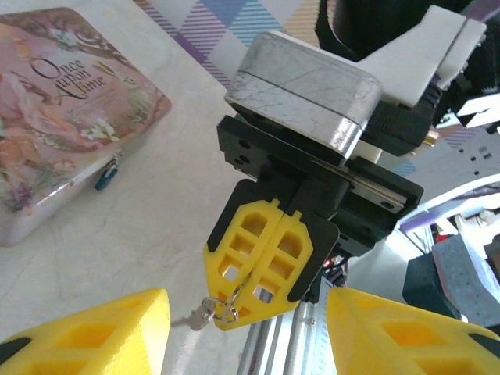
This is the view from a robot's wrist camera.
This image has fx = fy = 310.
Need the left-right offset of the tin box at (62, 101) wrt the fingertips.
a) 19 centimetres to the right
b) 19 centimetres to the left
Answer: b
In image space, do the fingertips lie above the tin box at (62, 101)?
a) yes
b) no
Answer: b
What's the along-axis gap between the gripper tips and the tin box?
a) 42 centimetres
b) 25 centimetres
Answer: b
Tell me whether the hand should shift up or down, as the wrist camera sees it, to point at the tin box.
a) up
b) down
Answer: a
